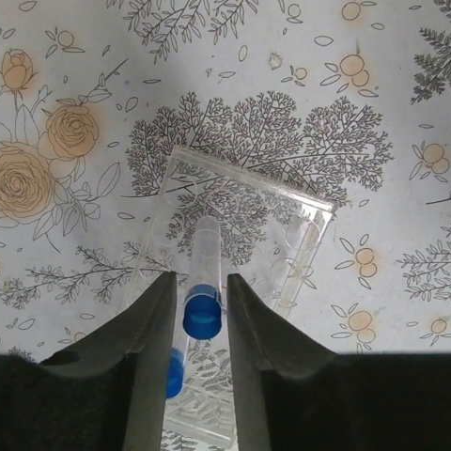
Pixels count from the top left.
| the blue cap at [204, 309] max extent | 0.02 m. |
| the blue cap at [204, 309] depth from viewpoint | 0.13 m. |
